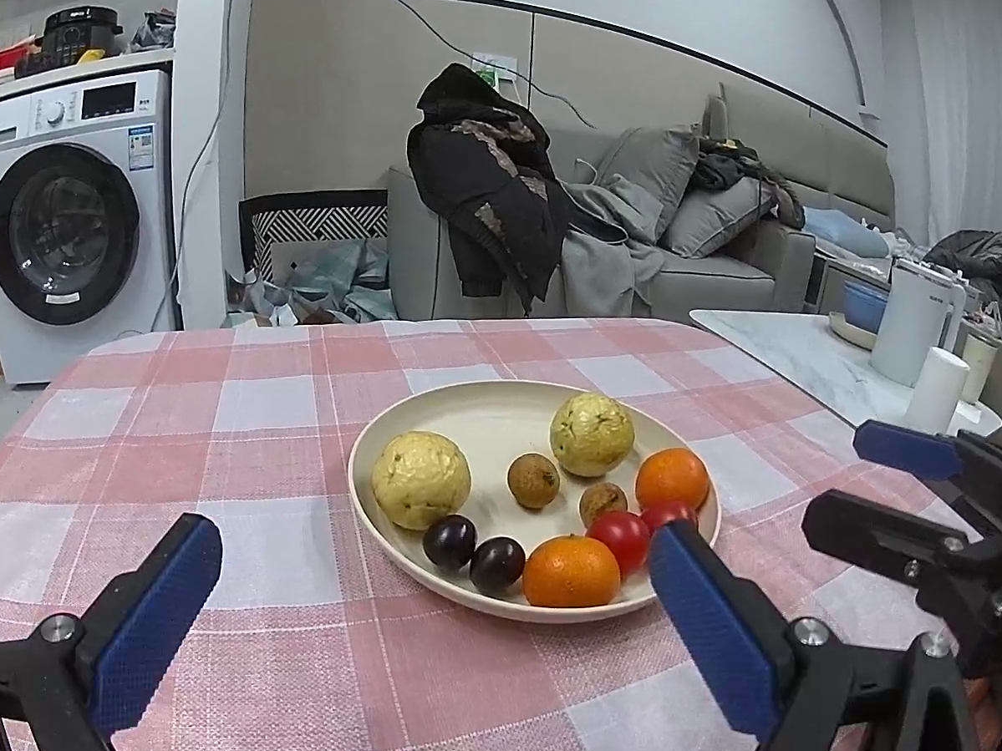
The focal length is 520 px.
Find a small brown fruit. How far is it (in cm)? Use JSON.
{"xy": [533, 478], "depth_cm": 25.3}
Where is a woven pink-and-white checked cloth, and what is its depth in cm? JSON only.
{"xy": [338, 723], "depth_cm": 15.1}
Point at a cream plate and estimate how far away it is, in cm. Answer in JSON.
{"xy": [496, 421], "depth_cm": 34.0}
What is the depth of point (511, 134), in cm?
119.9
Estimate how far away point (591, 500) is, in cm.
25.2
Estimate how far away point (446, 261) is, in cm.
114.4
